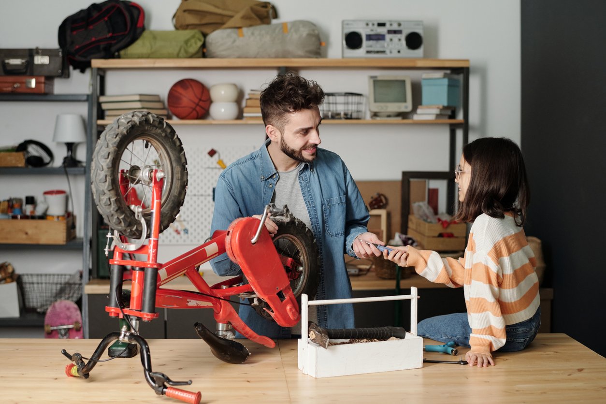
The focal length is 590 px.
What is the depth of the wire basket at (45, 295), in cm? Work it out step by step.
Edge pixels: (21, 293), (81, 290)
Physical size across the line of sight ≈ 38.8 cm
Apparent size = sqrt((81 - 21)^2 + (293 - 290)^2) = 60 px
Distance = focal length * physical size / apparent size = 590 * 38.8 / 60 = 381.5 cm
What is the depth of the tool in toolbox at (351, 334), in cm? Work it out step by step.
Edge pixels: (308, 331), (405, 337)
Physical size across the line of sight ≈ 26.8 cm
Apparent size = sqrt((405 - 308)^2 + (337 - 331)^2) = 97 px
Distance = focal length * physical size / apparent size = 590 * 26.8 / 97 = 163.0 cm
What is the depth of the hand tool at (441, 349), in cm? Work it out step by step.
Edge pixels: (424, 346), (458, 351)
Physical size across the line of sight ≈ 10.4 cm
Apparent size = sqrt((458 - 424)^2 + (351 - 346)^2) = 34 px
Distance = focal length * physical size / apparent size = 590 * 10.4 / 34 = 180.5 cm
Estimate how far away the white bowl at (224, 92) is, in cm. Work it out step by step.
Edge pixels: (209, 91), (239, 91)
Physical size across the line of sight ≈ 19.0 cm
Apparent size = 239 - 209 = 30 px
Distance = focal length * physical size / apparent size = 590 * 19.0 / 30 = 373.7 cm
